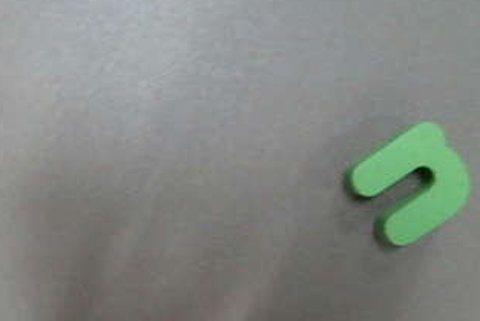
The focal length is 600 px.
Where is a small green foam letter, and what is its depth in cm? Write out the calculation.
Position in the image: (419, 149)
Endpoints: (385, 144), (438, 225)
Size in pixels = sqrt((438 - 385)**2 + (225 - 144)**2) = 97 px
Actual size ~ 2.3 cm
Depth = focal length * actual size / size in pixels = 600 * 2.3 / 97 = 14.2 cm
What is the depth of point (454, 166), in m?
0.138
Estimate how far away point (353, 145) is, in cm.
14.5
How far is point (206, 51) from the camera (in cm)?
14.2
